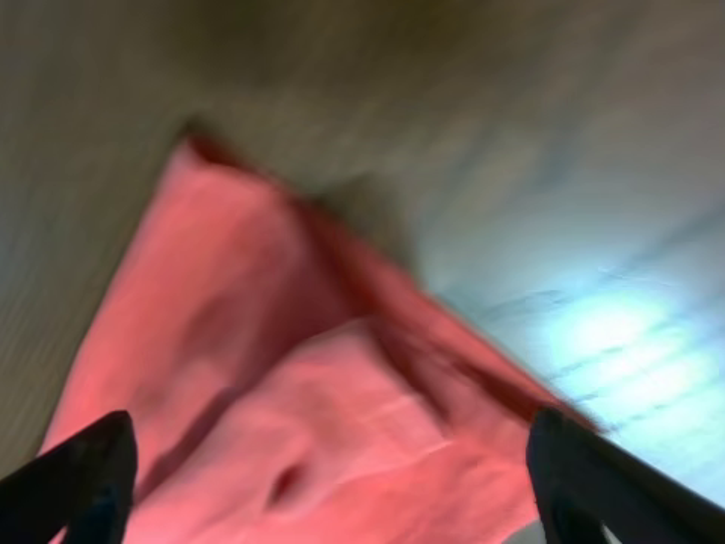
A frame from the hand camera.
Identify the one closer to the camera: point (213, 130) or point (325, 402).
Point (213, 130)
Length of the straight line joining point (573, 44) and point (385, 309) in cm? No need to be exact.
10 cm
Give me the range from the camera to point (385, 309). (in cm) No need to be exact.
18 cm
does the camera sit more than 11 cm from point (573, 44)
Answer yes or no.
Yes
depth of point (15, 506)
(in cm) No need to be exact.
6 cm
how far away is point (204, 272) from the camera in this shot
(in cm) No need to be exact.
19 cm
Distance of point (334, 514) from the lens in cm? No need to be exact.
21 cm
